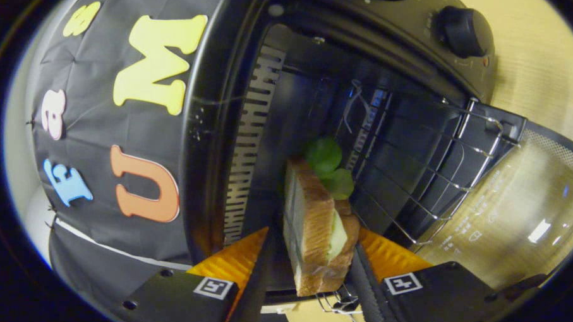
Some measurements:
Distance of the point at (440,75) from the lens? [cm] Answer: ~7.6 cm
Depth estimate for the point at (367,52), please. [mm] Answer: ~68 mm
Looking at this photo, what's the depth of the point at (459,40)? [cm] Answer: ~5.0 cm
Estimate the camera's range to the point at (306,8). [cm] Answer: ~5.1 cm
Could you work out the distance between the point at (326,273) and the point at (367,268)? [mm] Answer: ~34 mm
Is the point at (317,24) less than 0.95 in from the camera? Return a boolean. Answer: false
